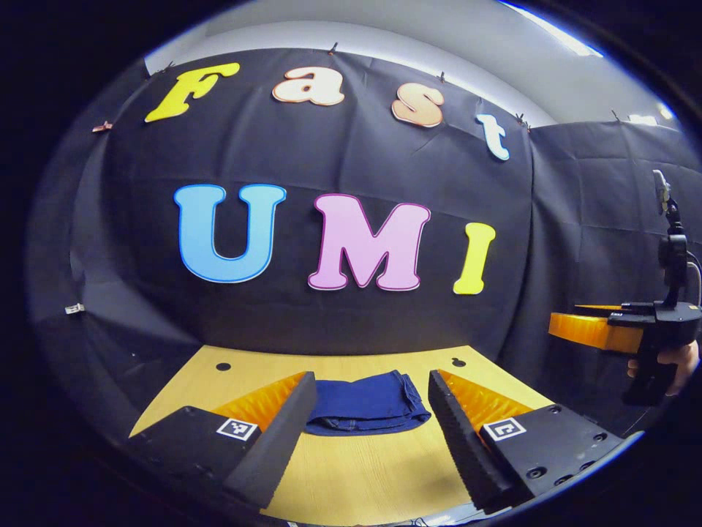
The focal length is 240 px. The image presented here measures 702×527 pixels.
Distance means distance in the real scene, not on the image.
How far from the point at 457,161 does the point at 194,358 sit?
124.7cm

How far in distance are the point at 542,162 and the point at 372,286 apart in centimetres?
105.0

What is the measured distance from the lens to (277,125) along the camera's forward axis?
0.568 m

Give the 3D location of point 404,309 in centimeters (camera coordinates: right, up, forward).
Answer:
(17.8, -17.6, 76.3)

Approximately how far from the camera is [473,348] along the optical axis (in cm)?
85.9

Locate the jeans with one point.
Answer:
(367,402)

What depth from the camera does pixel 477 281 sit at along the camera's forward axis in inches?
31.32

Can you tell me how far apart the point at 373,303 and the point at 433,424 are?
1.523ft

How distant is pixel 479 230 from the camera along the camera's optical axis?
758 millimetres

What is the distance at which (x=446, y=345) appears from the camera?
832mm

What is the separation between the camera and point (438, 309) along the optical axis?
0.784 metres

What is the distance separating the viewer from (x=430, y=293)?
2.509ft

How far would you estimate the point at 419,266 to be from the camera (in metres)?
0.740

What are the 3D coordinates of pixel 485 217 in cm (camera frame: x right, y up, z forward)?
(48.8, 19.9, 74.4)

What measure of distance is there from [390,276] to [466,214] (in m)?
0.365
